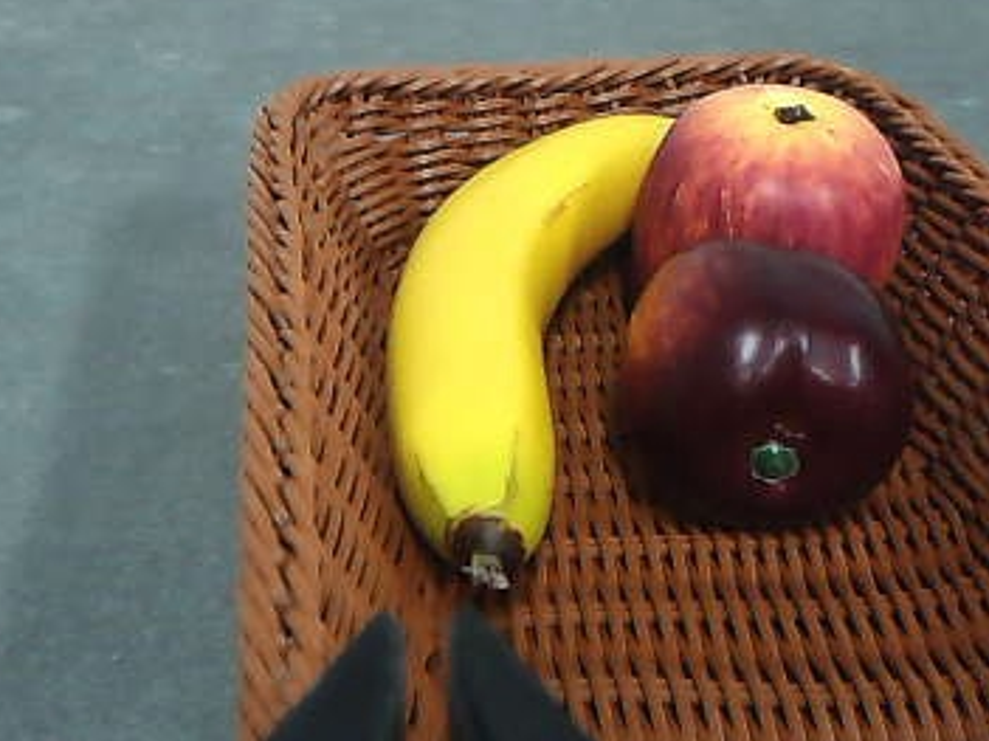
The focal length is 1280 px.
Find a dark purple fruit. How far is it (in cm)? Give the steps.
Location: (764, 381)
Opposite edges: (624, 364), (908, 411)
Size in pixels = √((908 - 624)² + (411 - 364)²) = 288 px
Physical size ≈ 6.2 cm
Depth = focal length · physical size / size in pixels = 1280 · 6.2 / 288 = 27.6 cm
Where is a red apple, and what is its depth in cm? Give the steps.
Location: (773, 164)
Opposite edges: (642, 186), (902, 183)
Size in pixels = √((902 - 642)² + (186 - 183)²) = 260 px
Physical size ≈ 6.6 cm
Depth = focal length · physical size / size in pixels = 1280 · 6.6 / 260 = 32.5 cm
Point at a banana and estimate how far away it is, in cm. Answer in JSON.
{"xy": [497, 257], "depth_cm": 32.2}
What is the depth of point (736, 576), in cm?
29.0
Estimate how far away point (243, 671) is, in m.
0.20
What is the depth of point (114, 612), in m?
0.29
